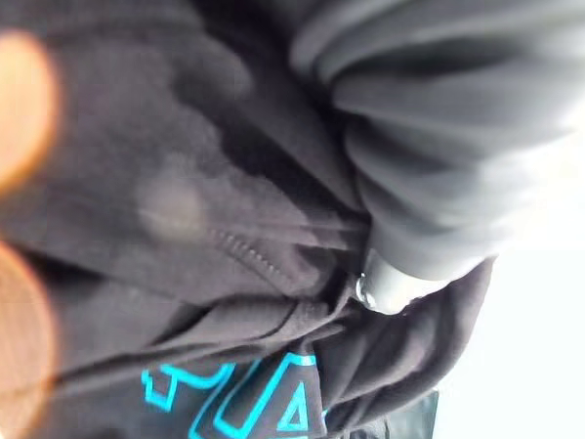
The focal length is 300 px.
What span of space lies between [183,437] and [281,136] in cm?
9.7

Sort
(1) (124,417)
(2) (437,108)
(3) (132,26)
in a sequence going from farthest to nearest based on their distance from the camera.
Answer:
1. (1) (124,417)
2. (3) (132,26)
3. (2) (437,108)

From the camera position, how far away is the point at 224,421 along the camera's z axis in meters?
0.09

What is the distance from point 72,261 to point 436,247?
0.08 metres

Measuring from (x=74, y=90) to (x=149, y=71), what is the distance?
0.01 meters

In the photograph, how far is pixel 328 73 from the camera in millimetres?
69

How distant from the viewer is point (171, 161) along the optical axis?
7.0cm

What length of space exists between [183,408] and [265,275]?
5.2cm

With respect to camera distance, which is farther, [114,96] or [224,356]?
[224,356]

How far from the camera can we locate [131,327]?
7.3 cm

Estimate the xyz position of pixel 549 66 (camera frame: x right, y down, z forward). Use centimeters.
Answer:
(2.9, -1.7, 3.4)

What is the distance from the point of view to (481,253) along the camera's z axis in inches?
2.36

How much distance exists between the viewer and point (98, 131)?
67mm

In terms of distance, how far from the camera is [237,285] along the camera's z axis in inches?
3.31

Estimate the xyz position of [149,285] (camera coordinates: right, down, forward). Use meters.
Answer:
(-0.033, 0.016, 0.072)

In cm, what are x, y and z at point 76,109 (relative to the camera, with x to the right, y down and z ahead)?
(-4.4, -2.2, 6.6)

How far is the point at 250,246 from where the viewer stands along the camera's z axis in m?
0.08

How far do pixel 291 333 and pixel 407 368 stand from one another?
44 mm

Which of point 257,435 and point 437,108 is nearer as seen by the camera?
point 437,108

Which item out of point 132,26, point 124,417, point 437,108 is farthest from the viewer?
point 124,417

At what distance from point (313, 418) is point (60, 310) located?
79 mm

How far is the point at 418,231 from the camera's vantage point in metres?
0.06

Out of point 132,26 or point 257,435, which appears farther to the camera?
point 257,435
